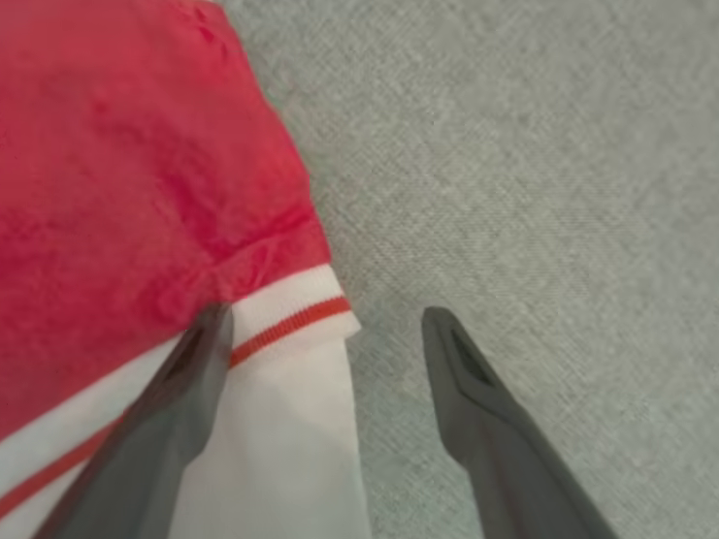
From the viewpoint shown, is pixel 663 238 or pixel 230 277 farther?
pixel 663 238

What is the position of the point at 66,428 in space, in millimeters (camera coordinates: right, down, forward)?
(-59, 32, 89)

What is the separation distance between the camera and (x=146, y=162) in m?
0.093

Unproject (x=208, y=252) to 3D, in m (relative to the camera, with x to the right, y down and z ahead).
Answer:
(-0.033, -0.004, 0.101)

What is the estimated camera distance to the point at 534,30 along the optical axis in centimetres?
12.9

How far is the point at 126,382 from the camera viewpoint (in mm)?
94

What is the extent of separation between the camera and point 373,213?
12.1 centimetres

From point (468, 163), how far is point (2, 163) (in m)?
0.106

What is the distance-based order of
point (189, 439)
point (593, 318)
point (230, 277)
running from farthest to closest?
point (593, 318) → point (230, 277) → point (189, 439)

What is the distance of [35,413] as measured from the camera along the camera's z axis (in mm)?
88

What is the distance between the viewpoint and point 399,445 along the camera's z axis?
0.131 metres

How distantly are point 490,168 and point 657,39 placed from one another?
6.5 cm

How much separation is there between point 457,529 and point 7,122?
0.498ft

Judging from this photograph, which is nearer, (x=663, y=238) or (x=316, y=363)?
(x=316, y=363)

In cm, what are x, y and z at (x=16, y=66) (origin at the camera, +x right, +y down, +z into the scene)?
(-6.6, -3.9, 8.4)

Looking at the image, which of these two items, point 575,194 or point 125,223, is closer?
point 125,223

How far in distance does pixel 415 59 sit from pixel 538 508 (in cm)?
10.1

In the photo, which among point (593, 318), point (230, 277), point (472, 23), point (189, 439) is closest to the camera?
point (189, 439)

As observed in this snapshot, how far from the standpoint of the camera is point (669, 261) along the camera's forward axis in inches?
5.91

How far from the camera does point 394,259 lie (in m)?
0.124

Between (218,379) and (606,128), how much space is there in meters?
0.123

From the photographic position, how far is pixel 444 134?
124 millimetres
